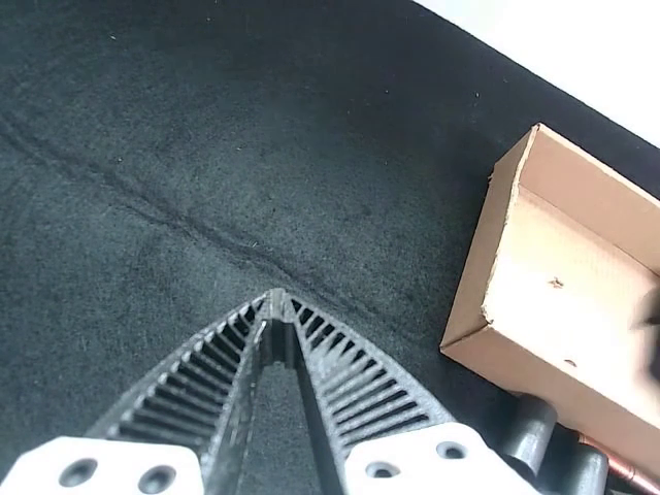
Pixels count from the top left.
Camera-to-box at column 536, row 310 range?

25.5 cm.

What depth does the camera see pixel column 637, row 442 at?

20.9 cm.

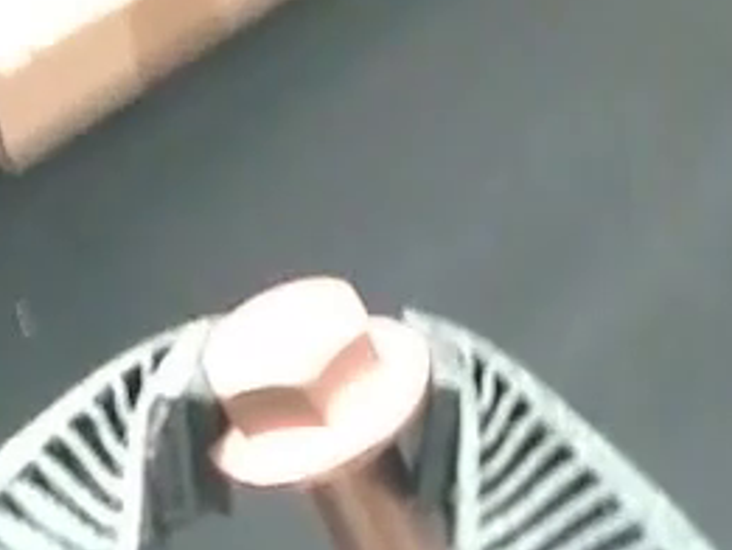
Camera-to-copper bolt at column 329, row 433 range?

11.5 cm.

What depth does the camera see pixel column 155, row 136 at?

46.6 cm.

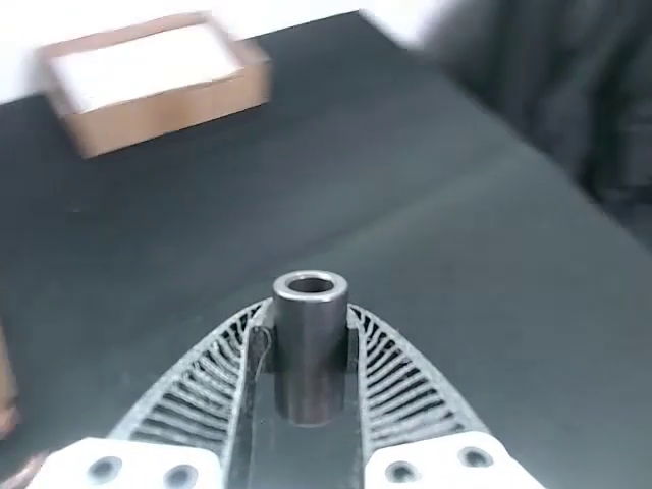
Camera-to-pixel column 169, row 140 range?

47.3 cm.

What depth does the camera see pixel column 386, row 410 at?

9.1 cm.

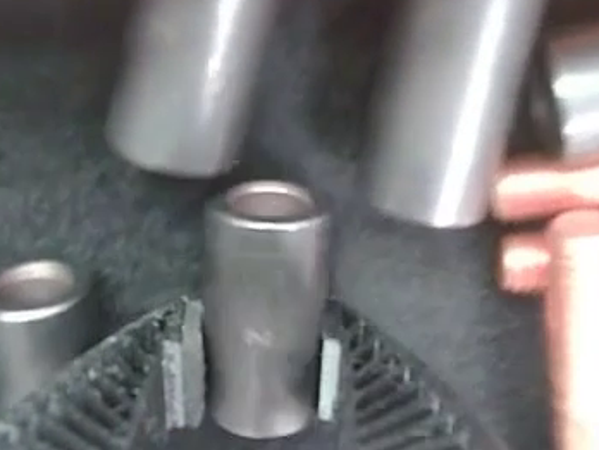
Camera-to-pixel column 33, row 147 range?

12.8 cm.

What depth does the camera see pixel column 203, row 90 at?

10.0 cm.

